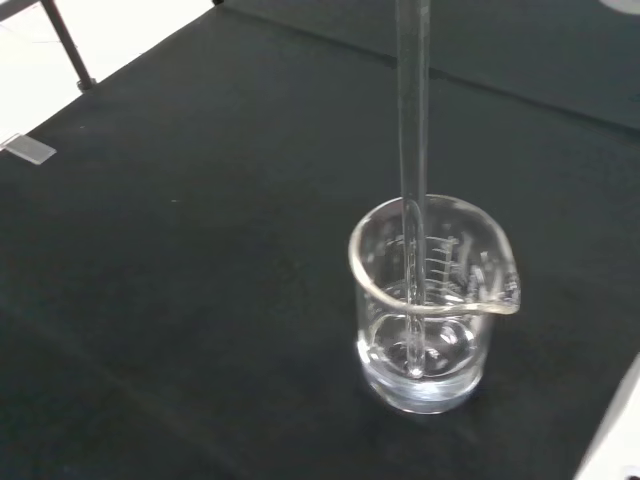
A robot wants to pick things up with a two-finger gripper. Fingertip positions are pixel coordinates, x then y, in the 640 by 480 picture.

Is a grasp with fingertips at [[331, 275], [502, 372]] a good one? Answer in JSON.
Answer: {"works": true}

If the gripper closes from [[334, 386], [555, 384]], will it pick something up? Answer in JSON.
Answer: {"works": false, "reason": "slips"}

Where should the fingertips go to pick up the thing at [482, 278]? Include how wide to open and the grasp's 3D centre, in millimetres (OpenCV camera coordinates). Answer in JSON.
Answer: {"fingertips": [[332, 279], [531, 300]], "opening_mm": 90, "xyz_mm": [49, 23, 281]}

